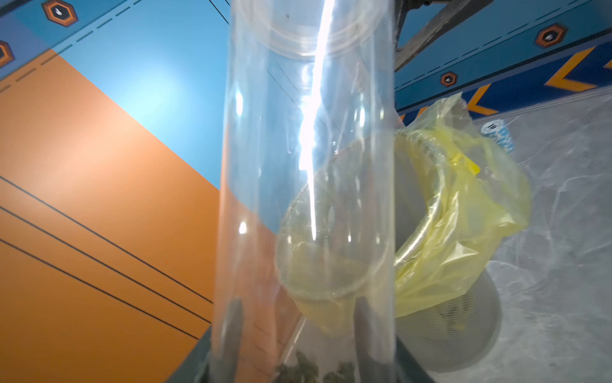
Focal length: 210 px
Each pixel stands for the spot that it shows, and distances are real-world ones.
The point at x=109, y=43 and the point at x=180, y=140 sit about twenty-one centimetres from each other.
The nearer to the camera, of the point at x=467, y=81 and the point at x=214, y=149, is the point at x=214, y=149.
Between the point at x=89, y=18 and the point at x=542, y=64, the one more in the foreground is the point at x=89, y=18.
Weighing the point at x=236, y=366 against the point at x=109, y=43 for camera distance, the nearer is the point at x=236, y=366.
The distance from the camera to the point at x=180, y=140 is forty-eight centimetres.
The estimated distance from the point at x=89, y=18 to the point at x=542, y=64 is ninety-eight centimetres.
